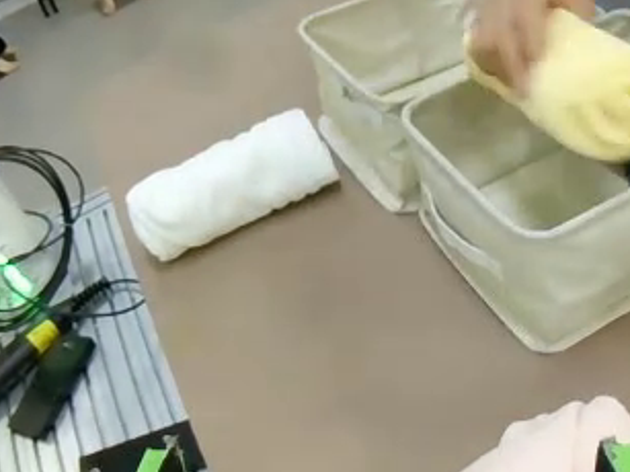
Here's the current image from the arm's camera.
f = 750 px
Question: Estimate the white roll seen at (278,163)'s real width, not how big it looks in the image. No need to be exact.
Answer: 3 inches

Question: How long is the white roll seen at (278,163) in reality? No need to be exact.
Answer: 8 inches

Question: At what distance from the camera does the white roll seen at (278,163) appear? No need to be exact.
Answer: 29 inches

